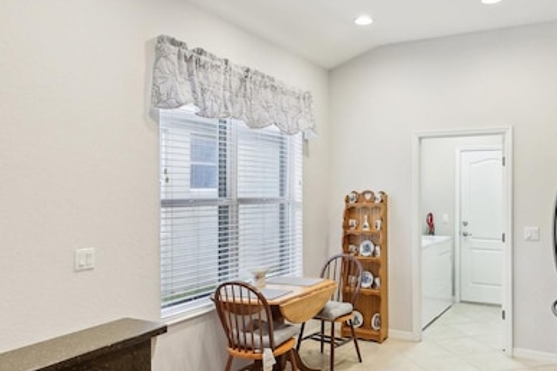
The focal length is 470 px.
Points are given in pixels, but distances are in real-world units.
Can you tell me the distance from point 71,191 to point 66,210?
10cm

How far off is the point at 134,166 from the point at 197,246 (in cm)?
83

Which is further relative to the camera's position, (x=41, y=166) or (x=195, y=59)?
(x=195, y=59)

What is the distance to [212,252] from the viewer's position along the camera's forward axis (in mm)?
3549

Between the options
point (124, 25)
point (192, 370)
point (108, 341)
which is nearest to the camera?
point (108, 341)

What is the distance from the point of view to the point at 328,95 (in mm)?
4901

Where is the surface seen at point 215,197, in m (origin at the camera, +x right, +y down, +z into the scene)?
(-0.46, 0.09, 3.58)

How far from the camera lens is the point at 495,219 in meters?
5.63

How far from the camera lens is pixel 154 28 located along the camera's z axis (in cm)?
297

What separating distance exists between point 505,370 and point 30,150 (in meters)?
3.67

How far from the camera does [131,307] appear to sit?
9.28 feet

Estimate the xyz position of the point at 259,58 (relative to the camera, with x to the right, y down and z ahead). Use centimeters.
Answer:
(-15, -106, 394)

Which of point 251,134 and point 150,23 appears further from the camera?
point 251,134

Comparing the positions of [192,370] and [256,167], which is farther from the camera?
[256,167]

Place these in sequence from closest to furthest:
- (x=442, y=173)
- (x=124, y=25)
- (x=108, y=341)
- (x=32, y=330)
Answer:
(x=108, y=341), (x=32, y=330), (x=124, y=25), (x=442, y=173)

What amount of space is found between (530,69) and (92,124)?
11.3 feet

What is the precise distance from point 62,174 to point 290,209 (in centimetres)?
232

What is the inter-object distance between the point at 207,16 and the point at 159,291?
1907 mm

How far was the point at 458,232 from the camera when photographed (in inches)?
232

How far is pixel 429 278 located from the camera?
4898 mm

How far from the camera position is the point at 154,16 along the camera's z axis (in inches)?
117

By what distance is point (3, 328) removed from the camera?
2.20 m

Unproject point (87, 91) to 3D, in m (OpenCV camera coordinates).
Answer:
(-1.00, -0.50, 2.58)
